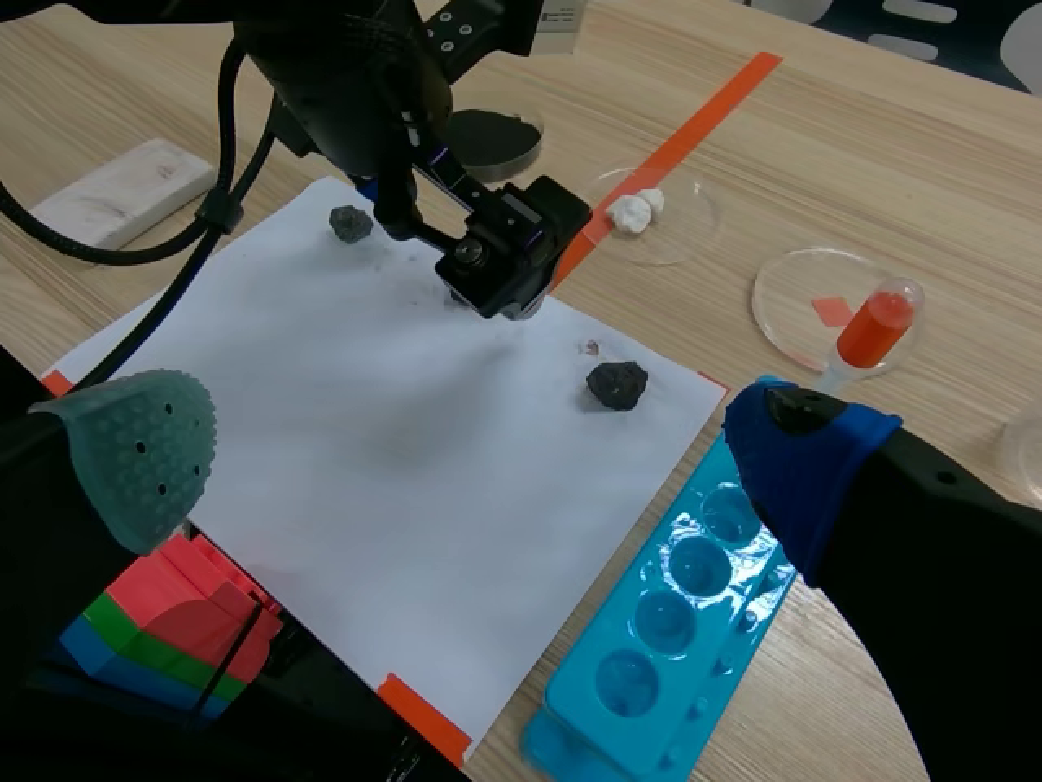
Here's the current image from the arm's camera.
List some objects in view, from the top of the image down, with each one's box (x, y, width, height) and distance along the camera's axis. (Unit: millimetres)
orange tape strip: [554, 52, 228, 233], 450 mm
clear petri dish: [446, 93, 98, 91], 455 mm
white rectangular block: [31, 138, 186, 111], 397 mm
clear petri dish: [580, 166, 141, 100], 408 mm
white paper sheet: [124, 179, 601, 570], 306 mm
white cotton ball: [637, 189, 29, 33], 403 mm
white cotton ball: [606, 196, 45, 39], 395 mm
black rock: [329, 205, 44, 39], 386 mm
clear petri dish: [752, 248, 173, 128], 376 mm
black rock: [586, 362, 62, 49], 321 mm
orange tape strip: [42, 370, 31, 28], 337 mm
blue plastic tray: [523, 437, 273, 345], 233 mm
red plastic block: [106, 551, 176, 132], 256 mm
orange tape strip: [378, 673, 93, 94], 254 mm

